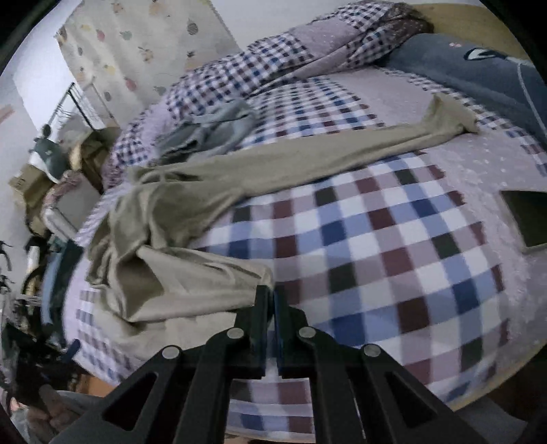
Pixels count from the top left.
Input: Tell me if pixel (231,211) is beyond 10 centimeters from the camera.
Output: yes
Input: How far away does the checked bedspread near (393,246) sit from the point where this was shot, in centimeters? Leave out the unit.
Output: 15.6
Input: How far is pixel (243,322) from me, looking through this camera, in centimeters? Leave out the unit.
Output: 8.6
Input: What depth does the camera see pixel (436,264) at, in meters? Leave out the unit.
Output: 0.128
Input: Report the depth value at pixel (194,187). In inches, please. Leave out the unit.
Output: 10.0
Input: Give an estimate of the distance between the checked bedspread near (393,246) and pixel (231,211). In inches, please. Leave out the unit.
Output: 7.2
